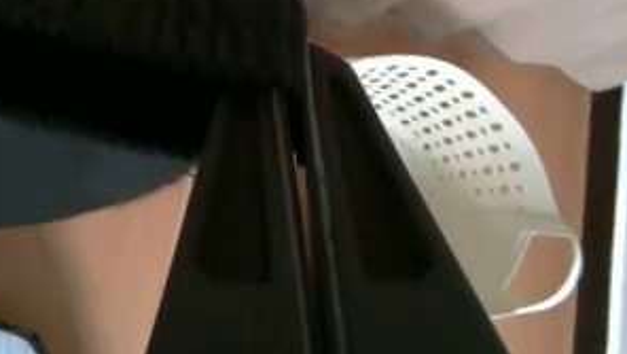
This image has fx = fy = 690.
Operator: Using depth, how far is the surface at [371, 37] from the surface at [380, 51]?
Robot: Around 0.04 m.
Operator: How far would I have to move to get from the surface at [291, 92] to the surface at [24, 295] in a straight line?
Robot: Around 1.17 m.
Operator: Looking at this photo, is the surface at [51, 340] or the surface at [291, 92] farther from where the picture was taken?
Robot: The surface at [51, 340].
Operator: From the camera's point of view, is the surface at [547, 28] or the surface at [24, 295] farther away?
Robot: The surface at [547, 28].
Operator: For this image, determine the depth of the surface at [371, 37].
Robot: Around 1.43 m.
